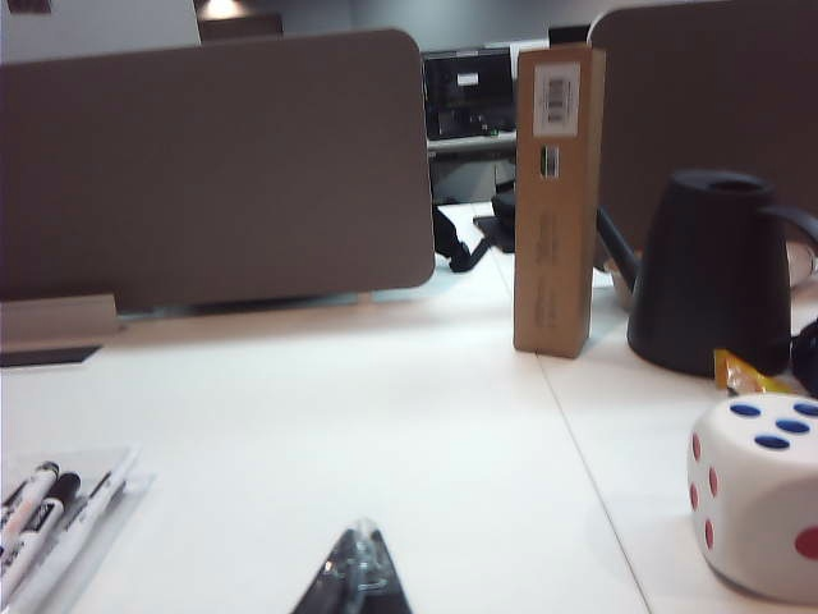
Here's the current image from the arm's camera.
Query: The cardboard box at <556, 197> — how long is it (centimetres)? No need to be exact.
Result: approx. 29 centimeters
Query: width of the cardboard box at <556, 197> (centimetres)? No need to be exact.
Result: approx. 8 centimeters
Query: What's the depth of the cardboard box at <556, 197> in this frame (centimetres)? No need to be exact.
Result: approx. 55 centimeters
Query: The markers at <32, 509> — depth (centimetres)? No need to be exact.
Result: approx. 39 centimeters
